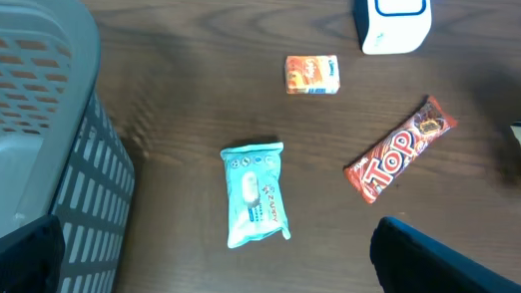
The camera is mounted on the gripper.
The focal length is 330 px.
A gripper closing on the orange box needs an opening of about 76 mm.
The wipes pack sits 392 mm from the camera.
